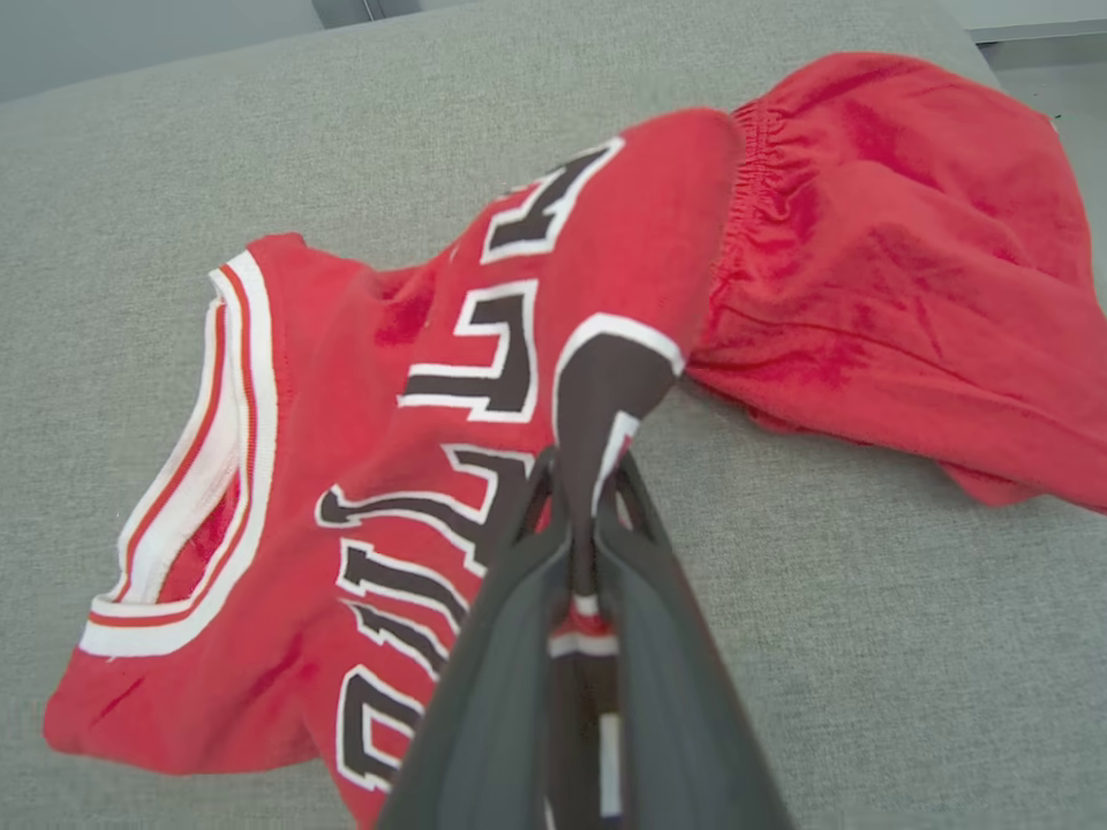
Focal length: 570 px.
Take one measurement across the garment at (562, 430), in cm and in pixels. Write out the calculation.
Actual size ≈ 39.2 cm
Endpoints: (88, 623), (1082, 221)
Size in the image = √((1082 − 88)² + (623 − 221)²) = 1072 px
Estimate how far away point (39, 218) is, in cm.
28.6
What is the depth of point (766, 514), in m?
0.20
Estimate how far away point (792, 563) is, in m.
0.20
